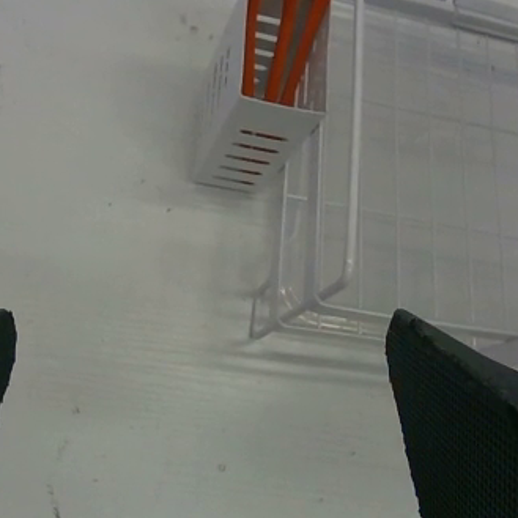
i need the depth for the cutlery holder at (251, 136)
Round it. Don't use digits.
Thirty-five centimetres

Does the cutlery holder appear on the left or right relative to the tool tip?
Right

